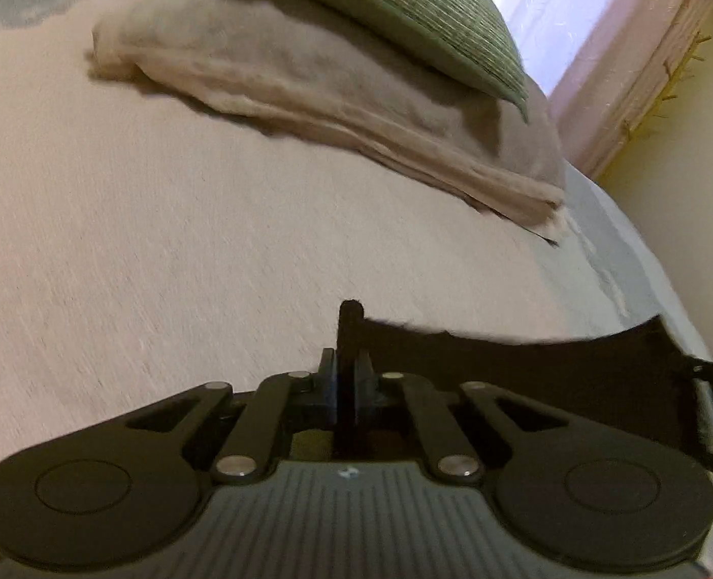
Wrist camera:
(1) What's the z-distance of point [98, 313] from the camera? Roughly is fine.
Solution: 18 cm.
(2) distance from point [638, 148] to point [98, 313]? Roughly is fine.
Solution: About 250 cm.
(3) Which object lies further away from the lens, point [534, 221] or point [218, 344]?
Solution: Point [534, 221] is the more distant one.
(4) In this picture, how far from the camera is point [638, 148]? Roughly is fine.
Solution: The depth is 166 cm.
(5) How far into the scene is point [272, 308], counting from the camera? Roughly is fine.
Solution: 24 cm or so.
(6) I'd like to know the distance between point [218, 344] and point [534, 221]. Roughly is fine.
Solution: Roughly 50 cm.
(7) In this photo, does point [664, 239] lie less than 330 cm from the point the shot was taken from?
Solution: yes
